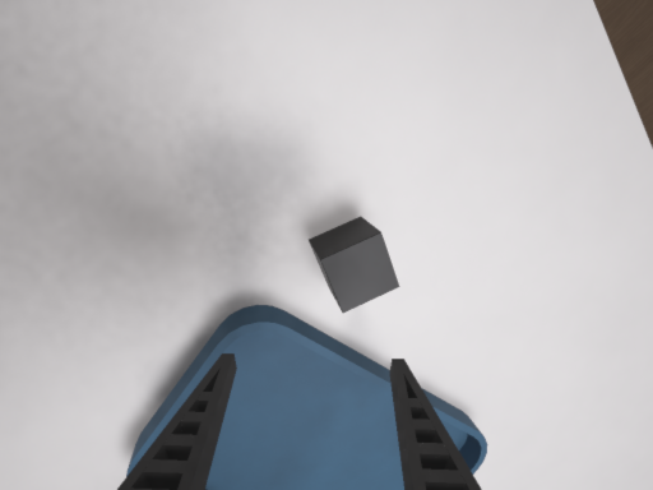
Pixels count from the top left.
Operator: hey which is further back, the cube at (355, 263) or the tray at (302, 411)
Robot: the tray
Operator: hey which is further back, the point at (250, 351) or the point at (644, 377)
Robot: the point at (644, 377)
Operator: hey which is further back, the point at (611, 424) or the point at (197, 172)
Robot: the point at (611, 424)
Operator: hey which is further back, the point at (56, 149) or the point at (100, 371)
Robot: the point at (100, 371)
